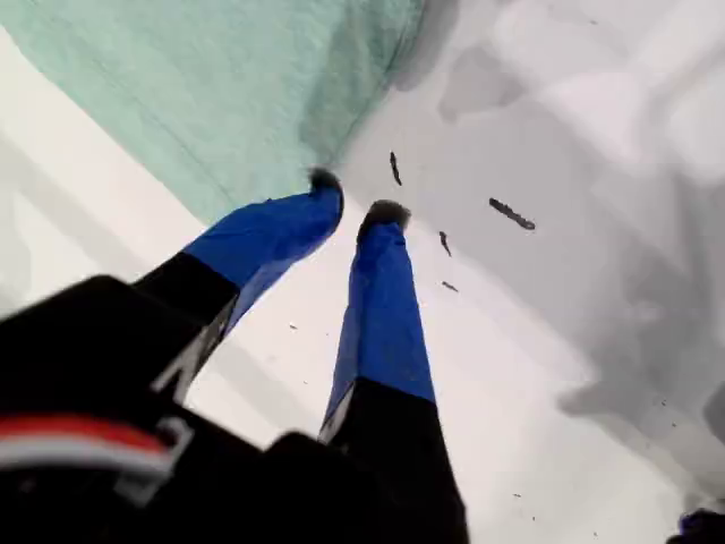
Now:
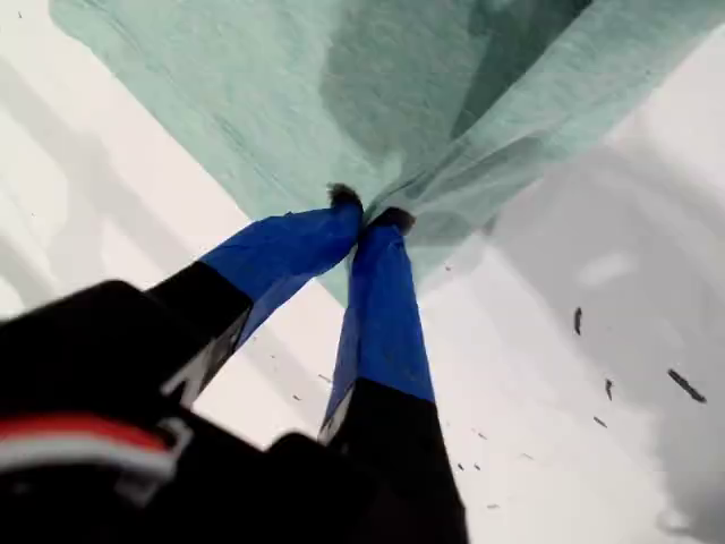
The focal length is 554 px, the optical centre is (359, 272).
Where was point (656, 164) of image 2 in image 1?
out of view
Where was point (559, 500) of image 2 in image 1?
[459, 410]
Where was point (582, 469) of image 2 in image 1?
[466, 364]
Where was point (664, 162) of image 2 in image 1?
out of view
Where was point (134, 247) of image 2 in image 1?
[52, 232]
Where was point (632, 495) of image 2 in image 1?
[521, 383]
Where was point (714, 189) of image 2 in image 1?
out of view
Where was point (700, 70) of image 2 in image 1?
out of view
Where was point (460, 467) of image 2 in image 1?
hidden
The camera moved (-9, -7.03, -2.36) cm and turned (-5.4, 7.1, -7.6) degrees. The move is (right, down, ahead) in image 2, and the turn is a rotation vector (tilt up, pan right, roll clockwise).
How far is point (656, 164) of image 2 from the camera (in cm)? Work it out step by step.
Same point in image 1: out of view, so can't triangulate
Estimated depth ≈ 18.1 cm
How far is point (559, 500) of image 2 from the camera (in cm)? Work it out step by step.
Same point in image 1: (459, 410)
Lens distortion: small
Without the rotation = (459, 410) rotated by (5.4, -7.1, 7.6) degrees = (373, 361)
Disparity in x = 373 - 559 = -186 px
Pixels from centre = 373 - 359 = 14 px
Depth = (focal length * move right - pixels from centre * move ahead) / disparity = (554 * (-9) - 14 * (-2.36)) / (-186) = (-4986 - (-33.04)) / (-186) = -4952.96 / (-186) = 26.6 cm
